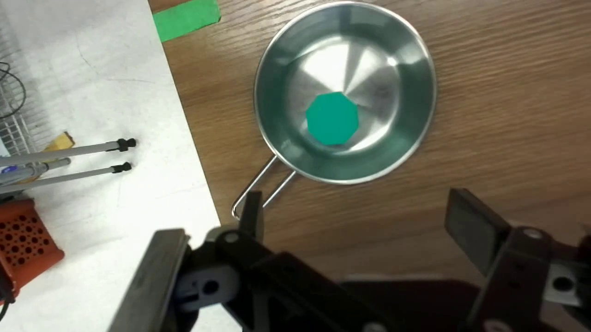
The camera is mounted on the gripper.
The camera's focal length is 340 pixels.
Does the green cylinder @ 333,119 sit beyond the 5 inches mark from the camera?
yes

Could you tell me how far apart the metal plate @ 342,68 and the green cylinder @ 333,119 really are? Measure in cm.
4.2 centimeters

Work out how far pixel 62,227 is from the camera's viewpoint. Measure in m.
1.232 meters

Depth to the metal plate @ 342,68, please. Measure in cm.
28.2 centimeters

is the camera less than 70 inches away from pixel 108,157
yes

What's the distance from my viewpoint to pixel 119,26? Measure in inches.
41.0 inches

